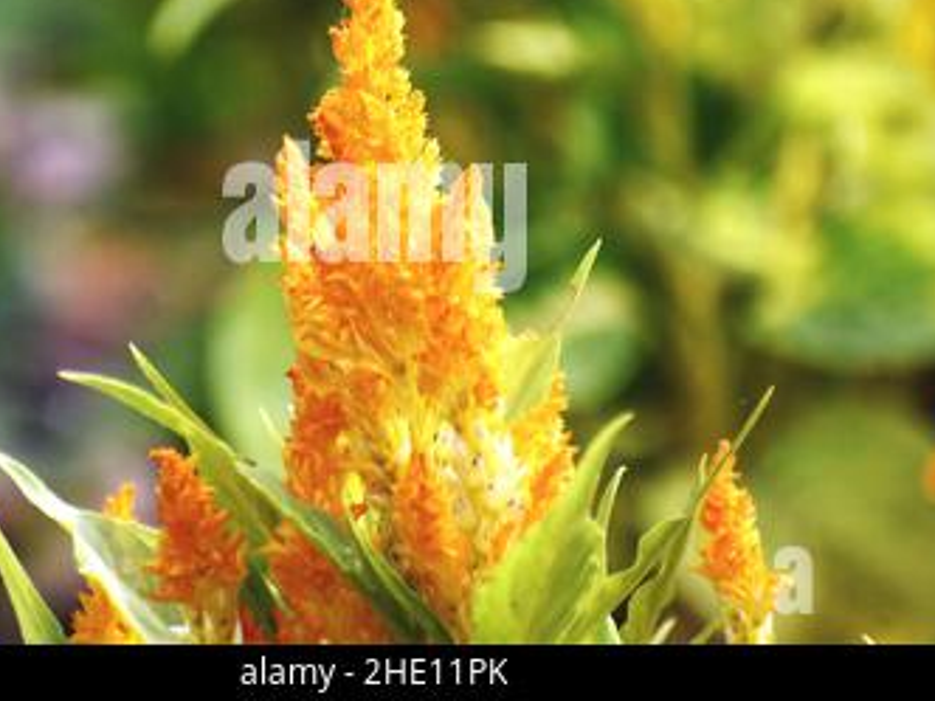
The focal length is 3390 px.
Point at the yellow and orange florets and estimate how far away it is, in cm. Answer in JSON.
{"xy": [401, 344], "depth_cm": 54.0}
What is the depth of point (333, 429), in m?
0.55
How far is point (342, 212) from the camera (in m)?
0.54
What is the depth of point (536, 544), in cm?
53.4
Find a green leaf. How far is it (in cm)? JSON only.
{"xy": [271, 505], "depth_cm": 56.1}
